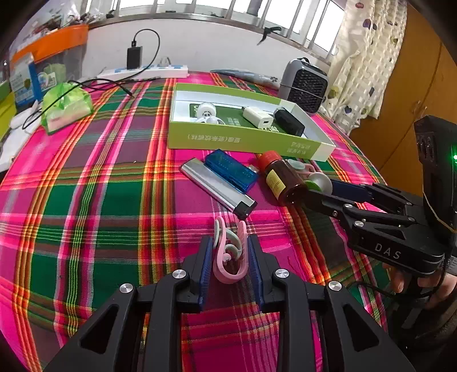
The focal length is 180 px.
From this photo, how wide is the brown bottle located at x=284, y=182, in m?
Approximately 0.029 m

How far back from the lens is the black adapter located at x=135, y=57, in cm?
Approximately 30.4 cm

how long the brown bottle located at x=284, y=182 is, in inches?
Approximately 2.3 in

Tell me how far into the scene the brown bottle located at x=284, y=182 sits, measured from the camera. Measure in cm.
Approximately 15.3 cm

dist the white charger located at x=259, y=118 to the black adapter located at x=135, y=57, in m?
Approximately 0.377 m

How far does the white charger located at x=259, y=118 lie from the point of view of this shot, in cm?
Approximately 24.8 cm

